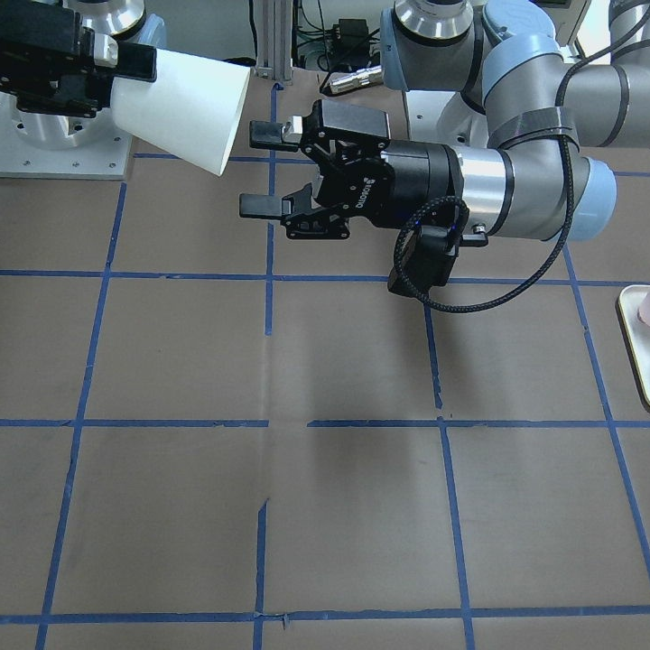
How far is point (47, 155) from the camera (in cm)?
104.9
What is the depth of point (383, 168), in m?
0.51
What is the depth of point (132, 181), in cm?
104.9
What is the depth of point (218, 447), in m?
0.83
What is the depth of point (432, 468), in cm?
82.9
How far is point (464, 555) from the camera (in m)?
0.78
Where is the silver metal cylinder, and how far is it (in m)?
(362, 78), 1.179 m
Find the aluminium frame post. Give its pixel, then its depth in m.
(273, 16), 1.085 m
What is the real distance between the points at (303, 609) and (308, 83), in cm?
91.2
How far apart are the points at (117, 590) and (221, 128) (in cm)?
57.1
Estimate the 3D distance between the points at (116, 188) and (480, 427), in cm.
69.1
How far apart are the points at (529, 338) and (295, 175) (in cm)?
47.2
